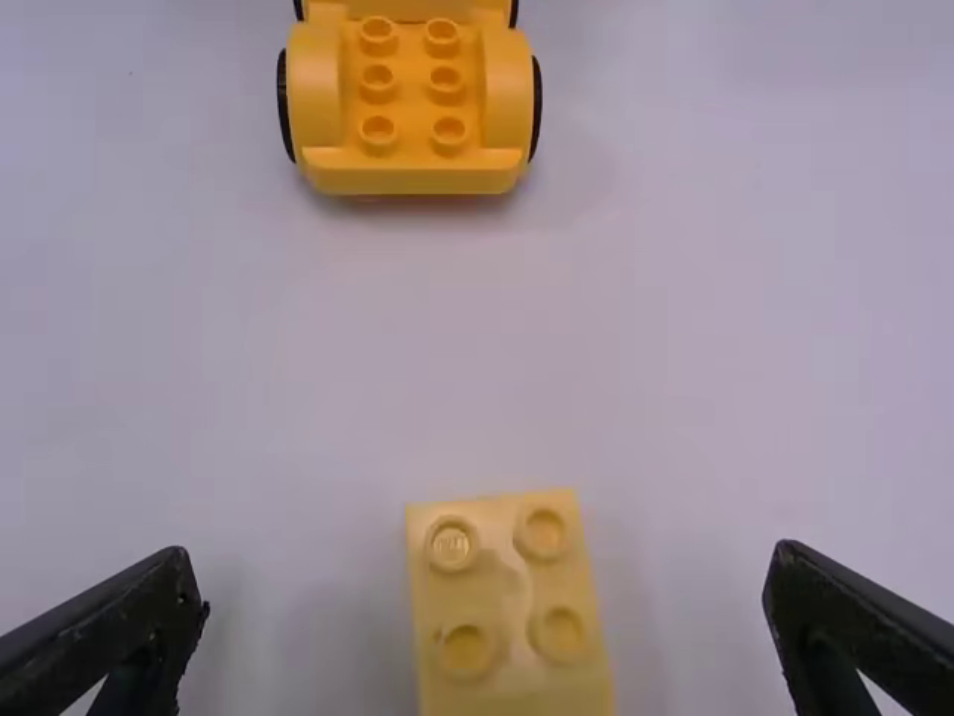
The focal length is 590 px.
Question: Compute the up-down displacement of the loose block at (507, 604) from the gripper's pointing axis in the gripper's frame.
Answer: down 6 millimeters

Question: In this picture, how far from the camera is the loose block at (507, 604)?
Answer: 98 millimeters

Question: Lateral shift needed to align the end effector with the loose block at (507, 604)?
Answer: right 4 millimeters

